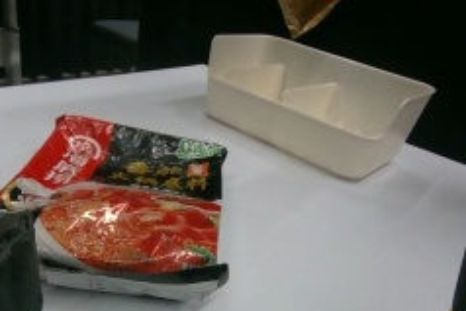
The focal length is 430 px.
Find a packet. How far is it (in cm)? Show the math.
Position in the image: (147, 206)
Edge pixels: (5, 188), (218, 230)
Span in pixels = sqrt((218 - 5)**2 + (230 - 188)**2) = 217 px
Real span ~ 13.4 cm
Depth = focal length * real span / span in pixels = 430 * 13.4 / 217 = 26.6 cm
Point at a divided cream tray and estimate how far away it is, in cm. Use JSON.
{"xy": [318, 102], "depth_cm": 51.1}
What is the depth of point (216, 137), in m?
0.475
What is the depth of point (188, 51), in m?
1.421
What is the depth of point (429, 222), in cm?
39.3
